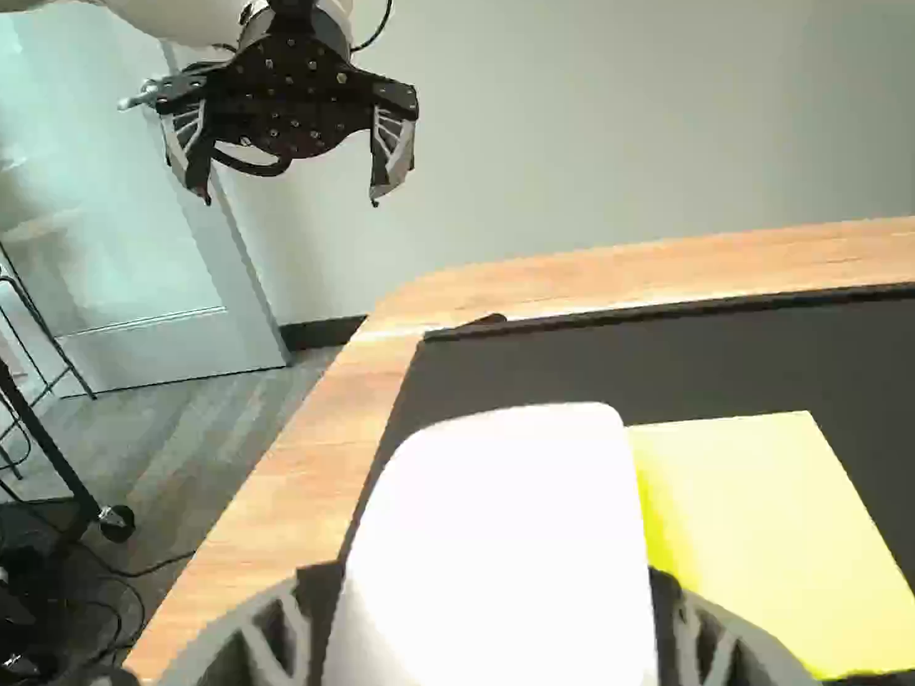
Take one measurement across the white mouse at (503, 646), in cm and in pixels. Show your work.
True span ≈ 5.2 cm
Edge pixels: (328, 646), (655, 646)
Span in pixels = 655 − 328 = 327 px
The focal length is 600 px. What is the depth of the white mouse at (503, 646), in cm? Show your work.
Depth = focal length × true span / span in pixels = 600 × 5.2 / 327 = 9.5 cm
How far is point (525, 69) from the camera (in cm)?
163.7
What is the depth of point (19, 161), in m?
1.83
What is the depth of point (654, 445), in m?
0.15
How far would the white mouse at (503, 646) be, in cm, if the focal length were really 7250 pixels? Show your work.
Depth = focal length × true span / span in pixels = 7250 × 5.2 / 327 = 115.3 cm
